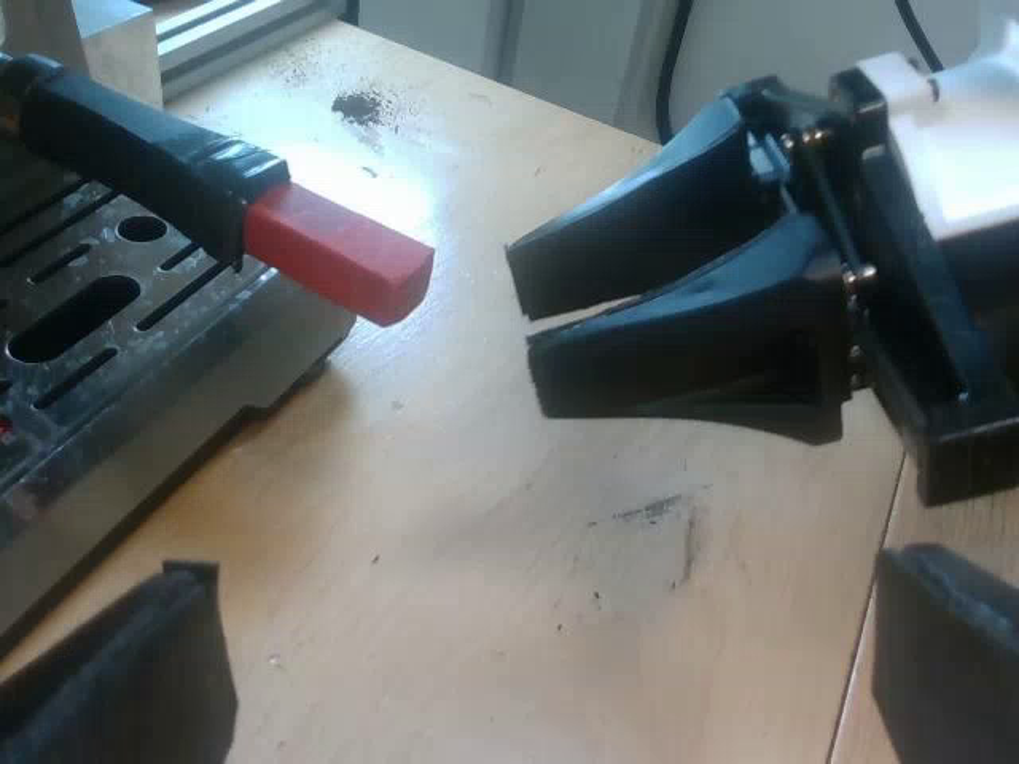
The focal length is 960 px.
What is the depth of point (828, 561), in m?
0.406
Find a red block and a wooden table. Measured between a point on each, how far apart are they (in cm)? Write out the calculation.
Red block: pixel (343, 255), depth ≈ 24.8 cm
Wooden table: pixel (480, 526), depth ≈ 38.7 cm
Offset across the image ≈ 9.1 cm
Depth offset = 38.7 - 24.8 = 13.9 cm
Distance = √(offset across the image² + depth offset²) = √(9.1² + 13.9²) = 16.6 cm
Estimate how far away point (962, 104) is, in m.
0.219
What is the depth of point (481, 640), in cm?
34.8
